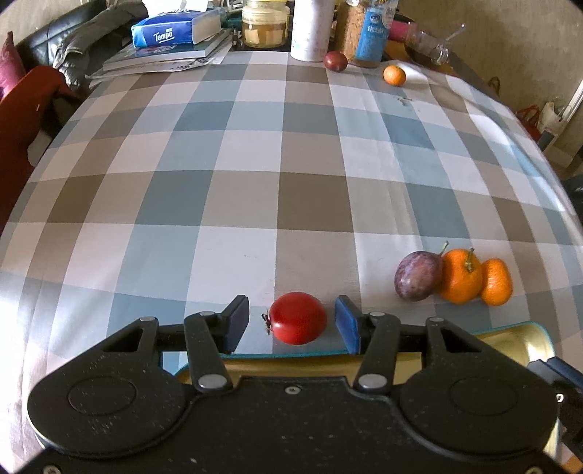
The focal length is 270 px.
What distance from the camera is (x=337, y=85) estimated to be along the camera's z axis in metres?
0.347

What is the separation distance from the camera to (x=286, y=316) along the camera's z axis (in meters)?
0.153

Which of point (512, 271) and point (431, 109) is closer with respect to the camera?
point (512, 271)

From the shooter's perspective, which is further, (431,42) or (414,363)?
(431,42)

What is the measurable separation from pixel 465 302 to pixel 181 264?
0.224 metres

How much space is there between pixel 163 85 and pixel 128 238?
270 millimetres

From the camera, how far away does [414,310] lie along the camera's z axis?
0.619 feet

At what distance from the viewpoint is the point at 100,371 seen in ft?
0.173

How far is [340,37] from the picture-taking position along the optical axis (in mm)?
362

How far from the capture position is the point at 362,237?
0.218m

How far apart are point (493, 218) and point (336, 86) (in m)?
0.274

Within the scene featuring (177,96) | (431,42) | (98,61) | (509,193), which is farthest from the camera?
(98,61)

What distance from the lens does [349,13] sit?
31.5cm

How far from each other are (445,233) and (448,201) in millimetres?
44

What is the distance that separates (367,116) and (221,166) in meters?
0.194

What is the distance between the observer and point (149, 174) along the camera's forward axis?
23.7 cm

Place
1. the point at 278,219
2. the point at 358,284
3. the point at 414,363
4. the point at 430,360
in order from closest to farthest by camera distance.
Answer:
the point at 430,360 → the point at 414,363 → the point at 358,284 → the point at 278,219

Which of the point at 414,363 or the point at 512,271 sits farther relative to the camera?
the point at 512,271

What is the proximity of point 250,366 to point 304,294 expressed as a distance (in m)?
0.056

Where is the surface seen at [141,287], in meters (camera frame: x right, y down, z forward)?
(-0.115, 0.037, 0.181)

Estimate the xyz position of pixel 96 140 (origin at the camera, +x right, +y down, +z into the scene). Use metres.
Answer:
(-0.252, -0.125, 0.262)

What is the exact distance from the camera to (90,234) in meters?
0.198

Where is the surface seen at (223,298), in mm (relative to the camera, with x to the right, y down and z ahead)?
(-50, 43, 184)
